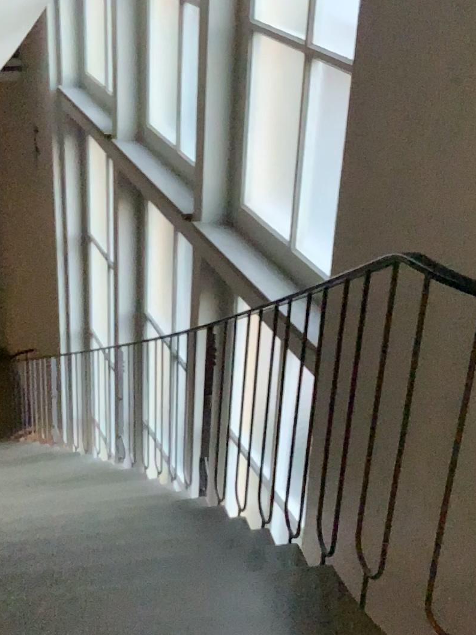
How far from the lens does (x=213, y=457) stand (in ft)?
13.0

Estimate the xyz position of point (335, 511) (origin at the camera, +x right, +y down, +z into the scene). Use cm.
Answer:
(28, 56, 273)

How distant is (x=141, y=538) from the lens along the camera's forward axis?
3063mm

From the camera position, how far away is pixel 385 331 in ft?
7.67

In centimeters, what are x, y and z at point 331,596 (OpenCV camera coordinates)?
(23, 70, 238)

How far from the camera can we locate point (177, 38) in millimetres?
4888

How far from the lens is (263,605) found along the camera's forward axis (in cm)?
230

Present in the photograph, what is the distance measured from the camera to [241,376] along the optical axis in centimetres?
383

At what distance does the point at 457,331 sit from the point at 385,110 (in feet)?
2.45

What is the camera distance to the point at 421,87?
275 centimetres

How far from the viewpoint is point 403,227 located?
9.50 feet

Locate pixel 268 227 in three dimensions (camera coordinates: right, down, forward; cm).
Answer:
(15, -44, 476)

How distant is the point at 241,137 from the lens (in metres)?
4.78
